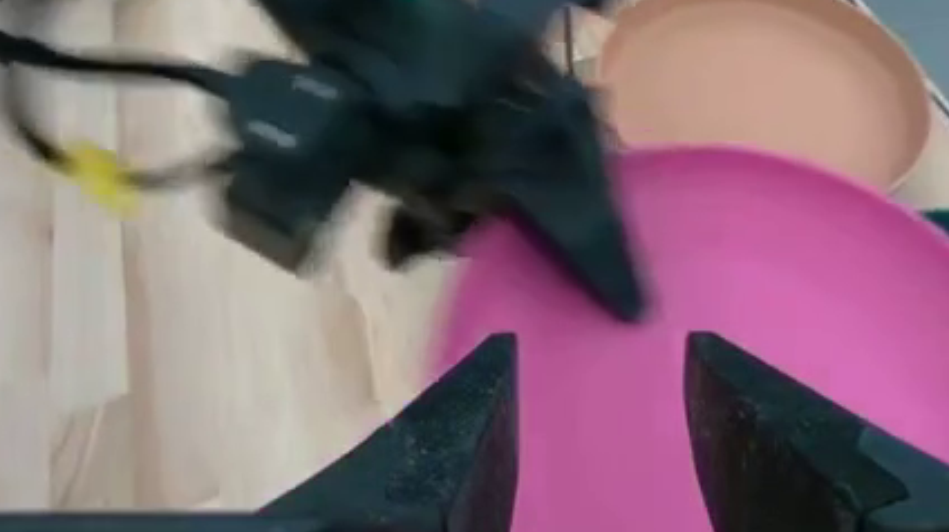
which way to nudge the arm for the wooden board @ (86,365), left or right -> Left.
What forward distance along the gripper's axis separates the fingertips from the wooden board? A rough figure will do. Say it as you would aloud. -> Twenty-nine centimetres.
